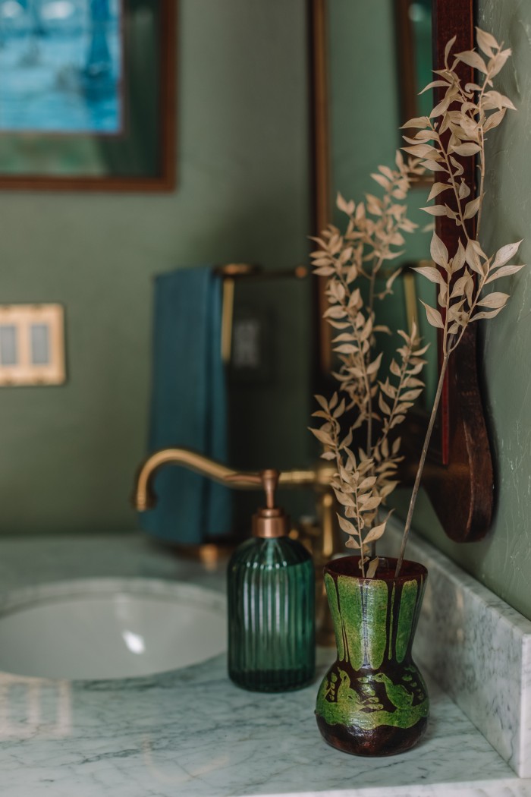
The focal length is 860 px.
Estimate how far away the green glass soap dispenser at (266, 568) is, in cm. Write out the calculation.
Edges: (272, 470), (271, 692)
Real span ≈ 21.7 cm
Apparent span = √((272 - 271)² + (692 - 470)²) = 222 px
Depth = focal length · real span / apparent span = 860 · 21.7 / 222 = 84.1 cm
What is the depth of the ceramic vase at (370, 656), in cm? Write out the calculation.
Edges: (381, 557), (374, 756)
Real span ≈ 15.8 cm
Apparent span = √((381 - 374)² + (756 - 557)²) = 199 px
Depth = focal length · real span / apparent span = 860 · 15.8 / 199 = 68.3 cm
